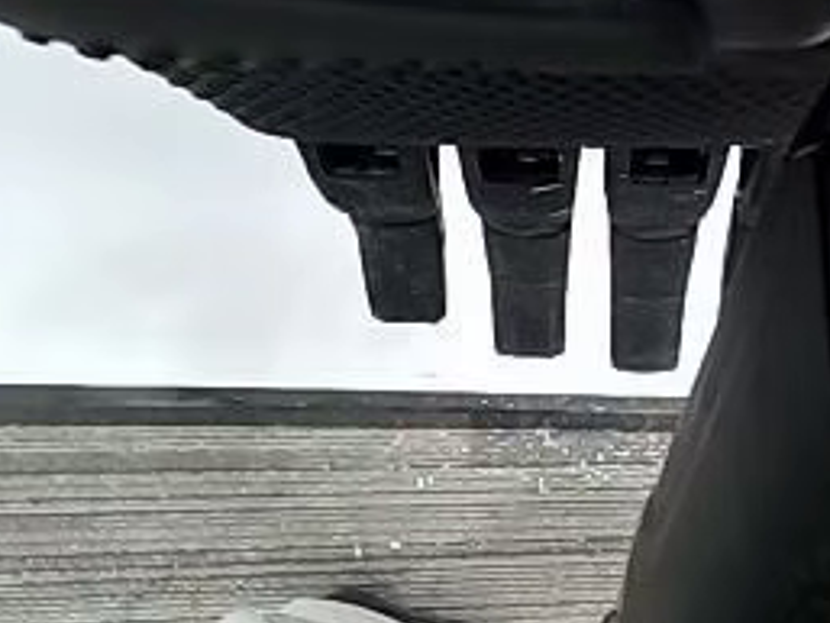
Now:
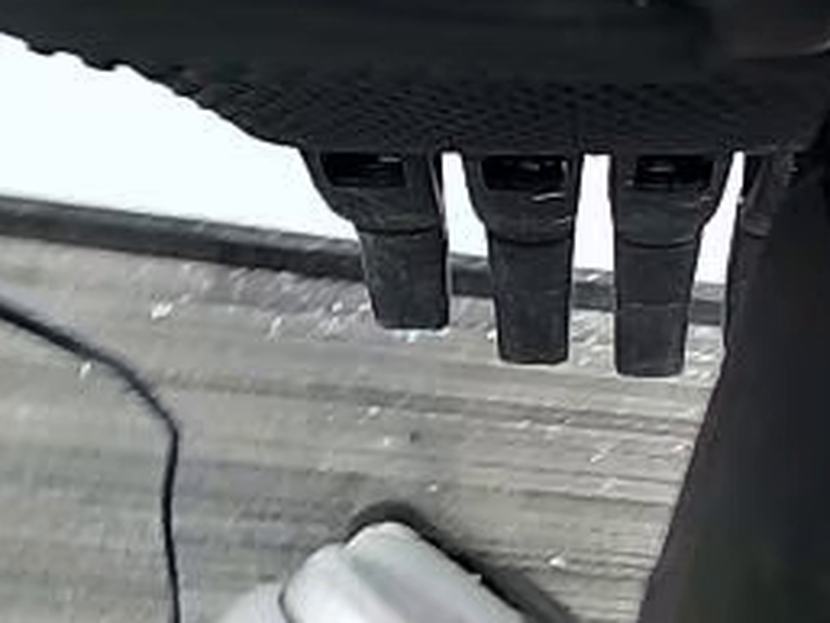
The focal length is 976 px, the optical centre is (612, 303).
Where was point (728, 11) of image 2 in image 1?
on the gripper
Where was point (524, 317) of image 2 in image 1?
on the gripper
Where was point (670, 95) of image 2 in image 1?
on the gripper
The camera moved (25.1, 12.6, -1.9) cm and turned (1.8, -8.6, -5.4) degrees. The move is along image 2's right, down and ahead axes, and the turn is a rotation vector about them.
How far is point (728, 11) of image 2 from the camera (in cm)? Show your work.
In image 1: it moves with the camera, so can't triangulate
Depth by eye ≈ 6.0 cm
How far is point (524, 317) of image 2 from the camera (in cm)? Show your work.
In image 1: it moves with the camera, so can't triangulate
Depth by eye ≈ 18.0 cm
